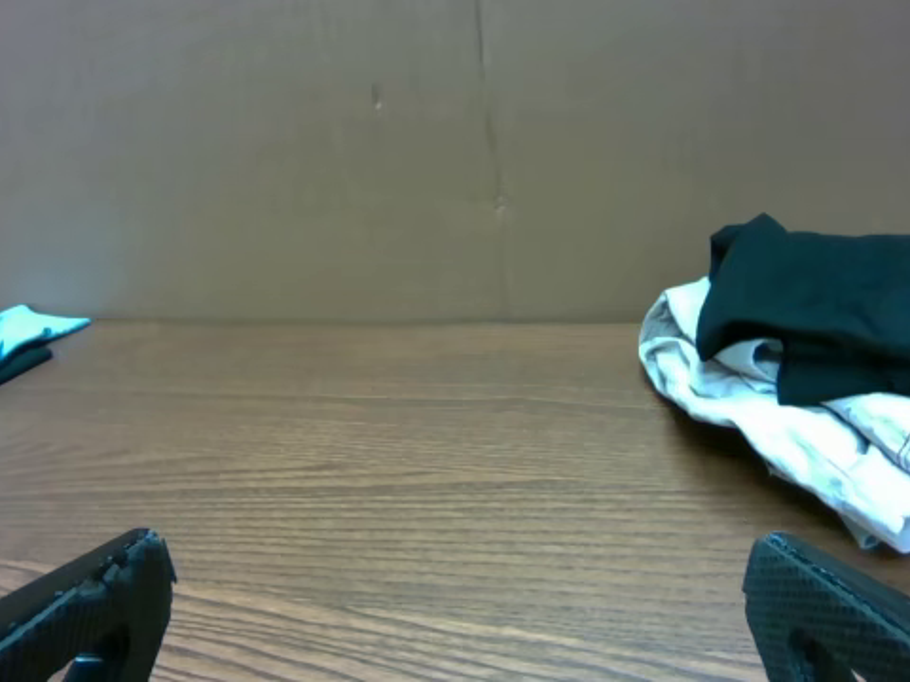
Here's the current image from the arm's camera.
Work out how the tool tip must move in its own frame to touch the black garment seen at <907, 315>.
Right by 0.249 m / down by 0.058 m / forward by 0.244 m.
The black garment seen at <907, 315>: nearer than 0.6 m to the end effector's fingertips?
Yep.
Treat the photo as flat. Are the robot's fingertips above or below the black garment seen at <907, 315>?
Below.
